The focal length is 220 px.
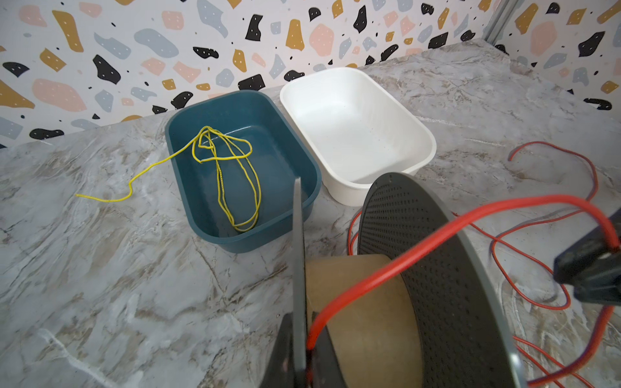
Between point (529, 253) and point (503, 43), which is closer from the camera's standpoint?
point (529, 253)

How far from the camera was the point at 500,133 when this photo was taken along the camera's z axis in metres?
0.40

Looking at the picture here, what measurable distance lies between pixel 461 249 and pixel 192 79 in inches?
20.42

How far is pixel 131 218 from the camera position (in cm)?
31.8

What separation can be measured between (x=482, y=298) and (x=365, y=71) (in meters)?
0.54

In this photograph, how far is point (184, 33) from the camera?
380 mm

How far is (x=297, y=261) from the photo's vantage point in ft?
0.26

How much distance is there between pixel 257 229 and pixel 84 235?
0.885ft

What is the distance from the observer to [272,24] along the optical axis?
417mm

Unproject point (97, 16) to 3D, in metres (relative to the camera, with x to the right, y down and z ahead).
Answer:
(-0.314, -0.265, 0.328)

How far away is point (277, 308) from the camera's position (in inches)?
10.02

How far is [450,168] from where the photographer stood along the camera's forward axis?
358mm

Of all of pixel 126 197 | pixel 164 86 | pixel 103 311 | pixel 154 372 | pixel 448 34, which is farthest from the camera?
pixel 448 34

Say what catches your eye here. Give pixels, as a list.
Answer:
- red cable (538, 200)
- spool (436, 285)

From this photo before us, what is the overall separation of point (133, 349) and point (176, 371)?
57mm

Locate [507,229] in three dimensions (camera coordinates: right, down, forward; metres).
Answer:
(0.280, 0.031, 0.302)

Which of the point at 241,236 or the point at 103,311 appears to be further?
the point at 103,311

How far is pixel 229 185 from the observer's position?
0.34 m
